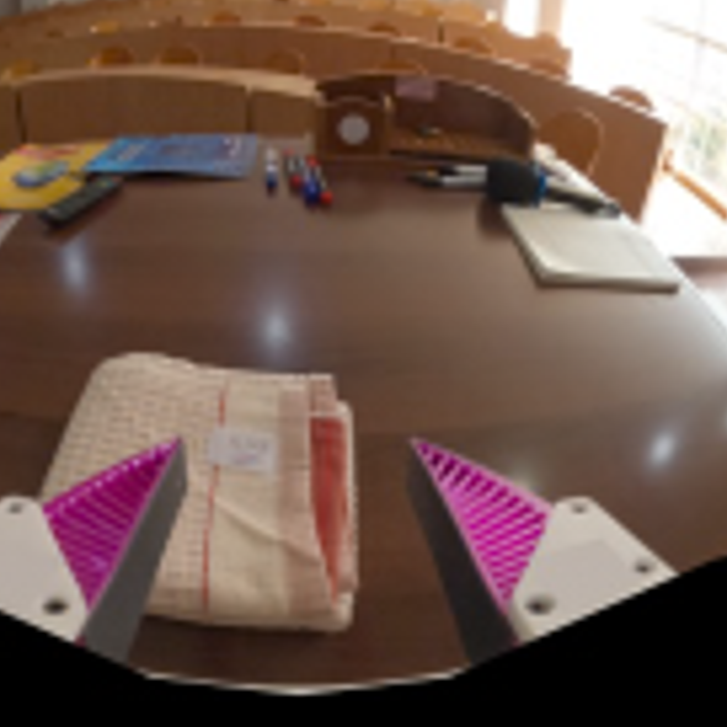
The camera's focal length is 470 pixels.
Depth check: is the point at column 285, row 408 in front of the point at column 553, row 285 from the camera's point of view? (yes/no)
Answer: yes
Find the depth of the point at column 644, row 382. Measure in cm.
Answer: 42.2
Next: the point at column 50, row 77 or the point at column 237, row 660, which is closer to the camera?
Answer: point at column 237, row 660
Which is closest to the camera between the point at column 494, row 8 and the point at column 88, row 355?
Answer: point at column 88, row 355
Please compute the straight-line distance between the point at column 494, row 8 and the point at column 237, row 660. Measure in cm.
Answer: 726.2
